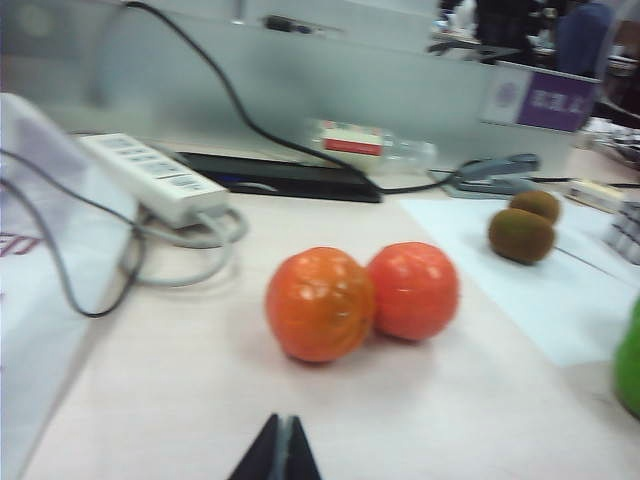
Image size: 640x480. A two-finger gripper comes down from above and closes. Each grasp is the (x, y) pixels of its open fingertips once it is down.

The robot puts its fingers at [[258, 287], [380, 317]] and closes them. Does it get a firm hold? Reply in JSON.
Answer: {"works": true}

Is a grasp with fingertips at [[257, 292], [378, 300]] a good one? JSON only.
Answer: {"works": true}

